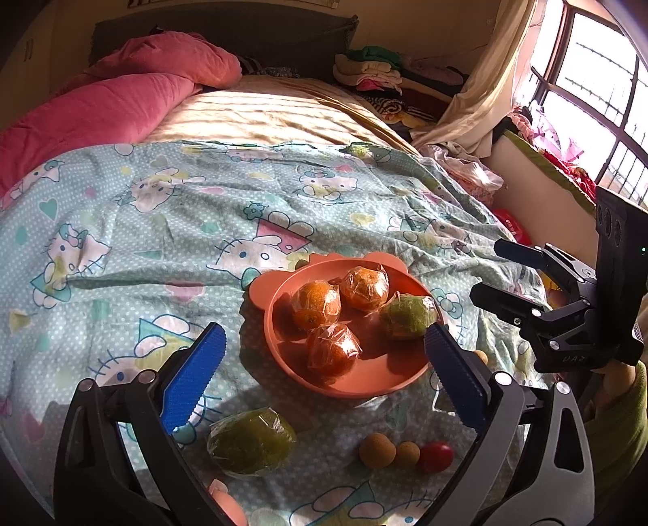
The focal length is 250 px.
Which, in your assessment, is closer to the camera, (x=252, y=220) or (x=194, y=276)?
(x=194, y=276)

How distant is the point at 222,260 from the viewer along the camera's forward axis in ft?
0.703

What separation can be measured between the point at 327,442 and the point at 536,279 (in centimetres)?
44.2

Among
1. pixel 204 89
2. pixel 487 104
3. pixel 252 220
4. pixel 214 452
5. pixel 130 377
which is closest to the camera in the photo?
pixel 214 452

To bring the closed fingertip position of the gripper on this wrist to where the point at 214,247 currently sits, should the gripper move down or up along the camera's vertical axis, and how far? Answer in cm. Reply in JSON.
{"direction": "up", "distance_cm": 4.6}

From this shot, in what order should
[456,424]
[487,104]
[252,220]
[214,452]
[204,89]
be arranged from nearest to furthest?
1. [214,452]
2. [456,424]
3. [252,220]
4. [204,89]
5. [487,104]

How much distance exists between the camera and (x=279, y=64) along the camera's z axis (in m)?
1.339

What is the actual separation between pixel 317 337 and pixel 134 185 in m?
0.316

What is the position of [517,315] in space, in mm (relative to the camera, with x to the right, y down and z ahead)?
(119, 35, 116)

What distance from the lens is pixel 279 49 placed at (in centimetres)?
126.0

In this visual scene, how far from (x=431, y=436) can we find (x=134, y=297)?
0.274 meters

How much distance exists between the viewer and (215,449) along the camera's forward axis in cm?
9.9

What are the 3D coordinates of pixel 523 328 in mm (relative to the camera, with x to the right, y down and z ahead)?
(122, 43, 111)

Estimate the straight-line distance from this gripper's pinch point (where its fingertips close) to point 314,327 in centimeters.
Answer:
5.5

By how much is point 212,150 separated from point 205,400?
0.371 meters

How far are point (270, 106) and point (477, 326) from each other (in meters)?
0.761

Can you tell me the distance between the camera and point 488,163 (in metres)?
1.440

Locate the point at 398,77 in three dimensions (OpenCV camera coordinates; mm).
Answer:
(488, -1191, 1263)

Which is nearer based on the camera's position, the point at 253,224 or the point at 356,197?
the point at 253,224

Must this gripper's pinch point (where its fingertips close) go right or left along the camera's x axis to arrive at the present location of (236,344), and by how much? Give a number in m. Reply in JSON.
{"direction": "left", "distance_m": 0.065}

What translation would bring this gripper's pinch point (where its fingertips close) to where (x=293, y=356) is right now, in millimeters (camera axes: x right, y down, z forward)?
(-23, 39, 47)

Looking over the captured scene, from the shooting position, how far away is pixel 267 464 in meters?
0.101

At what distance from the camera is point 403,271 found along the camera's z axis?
24.6 centimetres

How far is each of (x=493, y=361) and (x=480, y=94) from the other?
5.480 ft

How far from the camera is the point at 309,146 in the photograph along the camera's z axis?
459 millimetres

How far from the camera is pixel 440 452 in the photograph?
12.9cm

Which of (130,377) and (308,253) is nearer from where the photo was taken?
(130,377)
